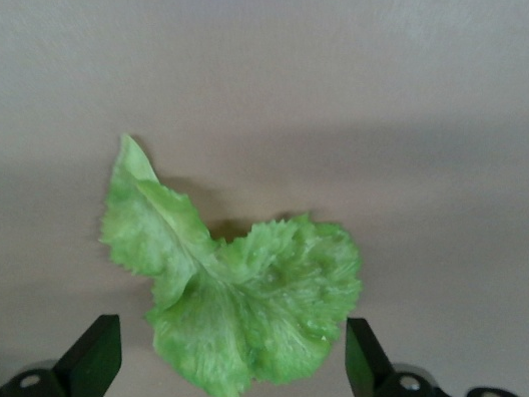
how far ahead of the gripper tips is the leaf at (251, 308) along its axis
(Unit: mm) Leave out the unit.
55
